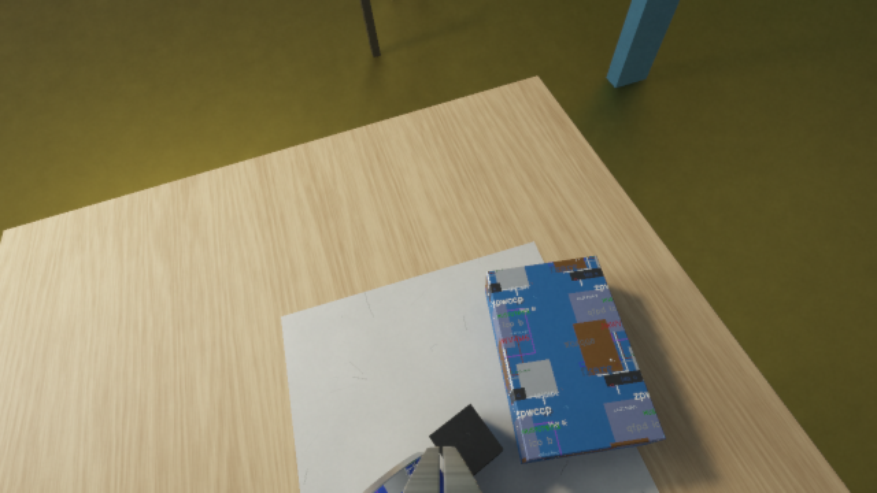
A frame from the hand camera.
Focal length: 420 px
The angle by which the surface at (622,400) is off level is 0 degrees.
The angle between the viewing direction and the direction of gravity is 31 degrees.
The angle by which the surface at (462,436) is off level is 0 degrees.
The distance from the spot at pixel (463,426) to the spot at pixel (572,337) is 105 mm.
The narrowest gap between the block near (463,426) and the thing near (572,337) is 14 mm.
